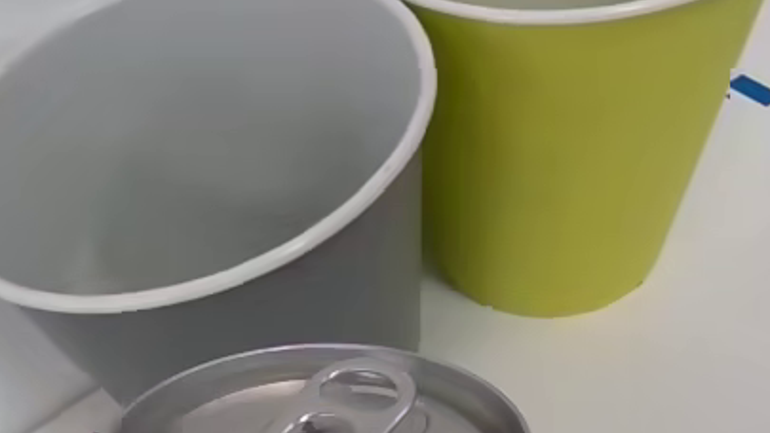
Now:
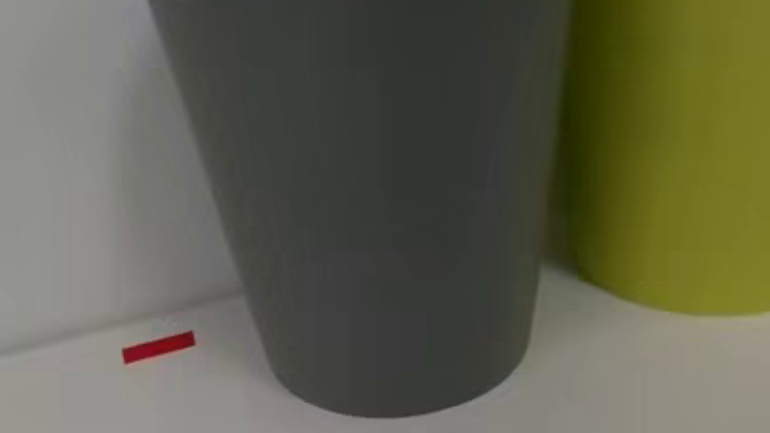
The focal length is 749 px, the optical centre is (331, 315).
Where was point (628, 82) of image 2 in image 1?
[473, 165]
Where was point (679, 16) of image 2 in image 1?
[517, 123]
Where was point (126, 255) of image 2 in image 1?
[3, 386]
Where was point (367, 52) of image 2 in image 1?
[245, 338]
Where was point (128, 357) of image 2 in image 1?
out of view
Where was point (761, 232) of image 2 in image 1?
[605, 258]
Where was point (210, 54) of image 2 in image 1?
[75, 348]
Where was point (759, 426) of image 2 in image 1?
out of view
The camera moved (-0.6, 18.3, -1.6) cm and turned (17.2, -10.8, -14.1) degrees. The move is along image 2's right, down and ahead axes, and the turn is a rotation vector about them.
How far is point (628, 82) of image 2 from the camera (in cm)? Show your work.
Same point in image 1: (473, 165)
Lens distortion: small
Corrected for the turn = (473, 165) rotated by (-17.2, 10.8, 14.1) degrees = (631, 448)
Shift in y = 448 - 82 = 366 px
Pixels from centre = 448 - 315 = 133 px
Depth = (focal length · move down - pixels from centre · move ahead) / shift = (749 · 18.3 - 133 · (-1.6)) / 366 = (13706.7 - (-212.8)) / 366 = 13919.5 / 366 = 38.0 cm
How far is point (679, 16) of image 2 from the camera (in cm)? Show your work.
Same point in image 1: (517, 123)
Lens distortion: small
Corrected for the turn = (517, 123) rotated by (-17.2, 10.8, 14.1) degrees = (686, 416)
Shift in y = 416 - 16 = 400 px
Pixels from centre = 416 - 315 = 101 px
Depth = (focal length · move down - pixels from centre · move ahead) / shift = (749 · 18.3 - 101 · (-1.6)) / 400 = (13706.7 - (-161.6)) / 400 = 13868.3 / 400 = 34.7 cm
